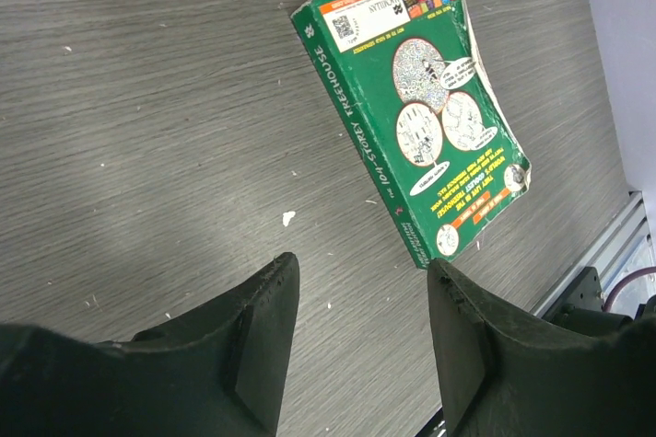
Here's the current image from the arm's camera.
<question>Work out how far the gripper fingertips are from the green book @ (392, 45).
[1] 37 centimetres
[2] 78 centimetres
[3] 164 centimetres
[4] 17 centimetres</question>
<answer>[4]</answer>
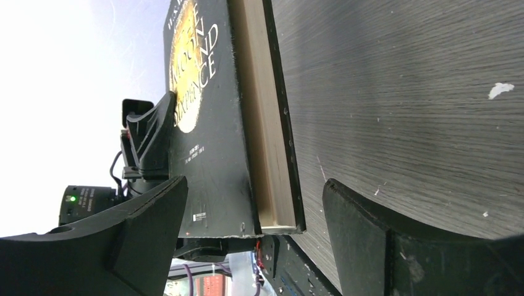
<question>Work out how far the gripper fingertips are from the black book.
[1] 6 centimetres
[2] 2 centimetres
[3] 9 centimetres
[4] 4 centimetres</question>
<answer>[2]</answer>
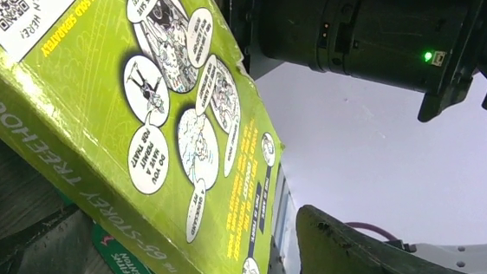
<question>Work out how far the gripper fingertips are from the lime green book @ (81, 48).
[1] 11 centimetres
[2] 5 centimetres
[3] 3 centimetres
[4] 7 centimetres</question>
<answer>[4]</answer>
